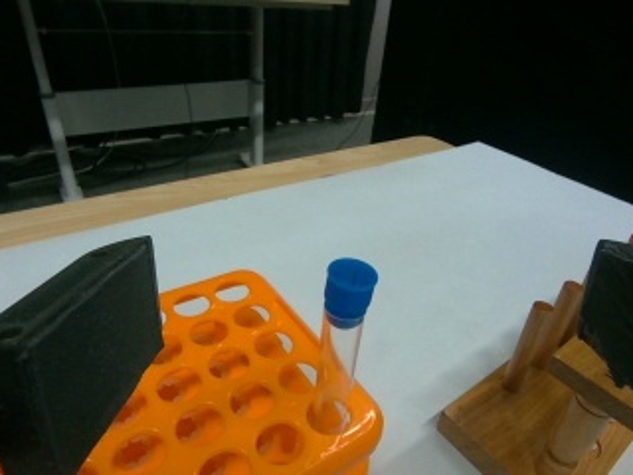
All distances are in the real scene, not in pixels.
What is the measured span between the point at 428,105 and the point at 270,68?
3.840 feet

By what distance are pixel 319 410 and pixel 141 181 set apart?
1.828 metres

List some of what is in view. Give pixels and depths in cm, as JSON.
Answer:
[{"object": "blue cap", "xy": [351, 287], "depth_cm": 13.2}]

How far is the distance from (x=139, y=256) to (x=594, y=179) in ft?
3.501

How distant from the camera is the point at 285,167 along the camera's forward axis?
54.9 cm

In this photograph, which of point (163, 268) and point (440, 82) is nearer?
point (163, 268)

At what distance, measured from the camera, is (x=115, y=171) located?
6.121ft

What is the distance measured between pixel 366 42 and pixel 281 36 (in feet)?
1.980

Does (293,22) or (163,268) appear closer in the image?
(163,268)

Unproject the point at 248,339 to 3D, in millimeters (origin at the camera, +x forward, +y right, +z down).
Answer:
(204, -32, 48)

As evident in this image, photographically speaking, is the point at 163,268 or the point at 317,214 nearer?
the point at 163,268

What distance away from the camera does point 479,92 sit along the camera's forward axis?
116.8 cm

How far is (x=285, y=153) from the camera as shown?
2188 mm

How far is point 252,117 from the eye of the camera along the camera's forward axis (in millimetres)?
1812

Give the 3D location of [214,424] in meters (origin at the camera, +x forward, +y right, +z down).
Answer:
(0.169, -0.040, 0.074)

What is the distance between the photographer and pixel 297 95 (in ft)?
8.030

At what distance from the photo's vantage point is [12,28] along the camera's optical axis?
1660 millimetres

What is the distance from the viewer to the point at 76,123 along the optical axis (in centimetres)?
152.8
